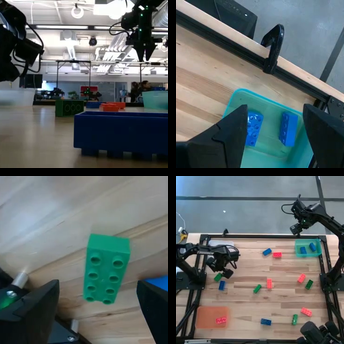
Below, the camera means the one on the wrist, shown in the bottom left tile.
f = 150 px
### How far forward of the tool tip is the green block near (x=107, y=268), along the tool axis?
The green block near (x=107, y=268) is 0.5 inches ahead.

